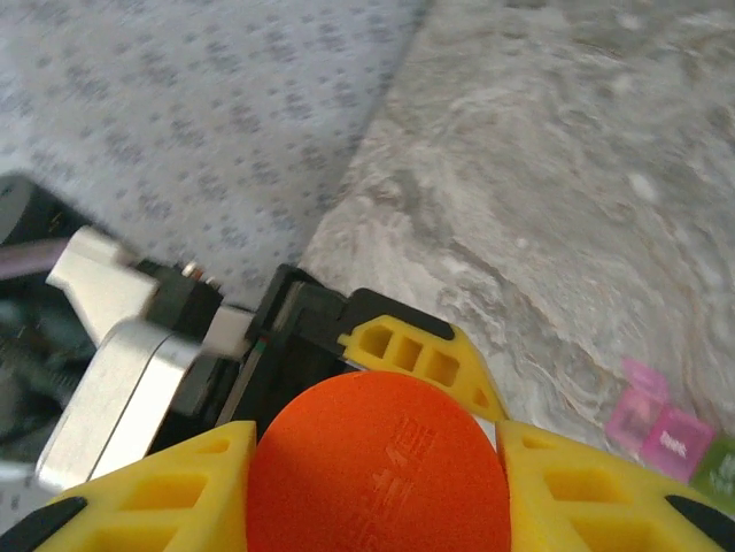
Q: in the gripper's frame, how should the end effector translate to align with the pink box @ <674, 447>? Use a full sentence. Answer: The gripper is lined up with the pink box @ <674, 447> once it moves 199 mm to the right and 153 mm down.
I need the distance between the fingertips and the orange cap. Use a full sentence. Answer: Right now, the orange cap is 13 mm from the gripper tips.
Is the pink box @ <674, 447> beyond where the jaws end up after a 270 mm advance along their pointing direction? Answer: no
